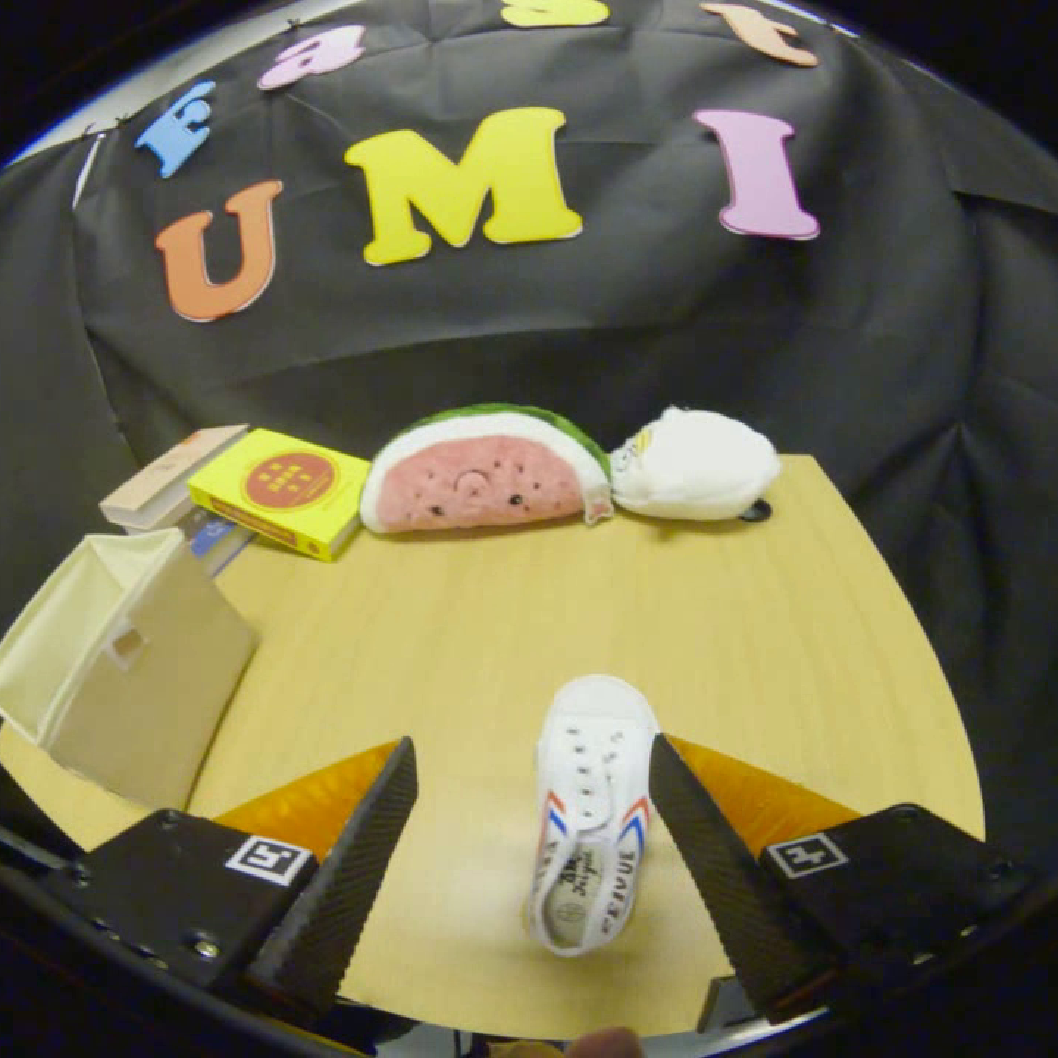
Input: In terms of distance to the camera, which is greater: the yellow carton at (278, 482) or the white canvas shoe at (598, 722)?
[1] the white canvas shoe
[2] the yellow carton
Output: [2]
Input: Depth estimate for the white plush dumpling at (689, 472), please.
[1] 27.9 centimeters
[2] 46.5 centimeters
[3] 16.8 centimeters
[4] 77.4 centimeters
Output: [2]
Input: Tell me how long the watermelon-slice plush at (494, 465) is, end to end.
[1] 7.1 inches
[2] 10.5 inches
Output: [2]
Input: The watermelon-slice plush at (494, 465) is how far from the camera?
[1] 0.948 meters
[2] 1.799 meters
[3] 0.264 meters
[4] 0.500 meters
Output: [4]
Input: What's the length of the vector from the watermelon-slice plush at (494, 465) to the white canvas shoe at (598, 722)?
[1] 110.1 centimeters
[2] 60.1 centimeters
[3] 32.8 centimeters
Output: [3]
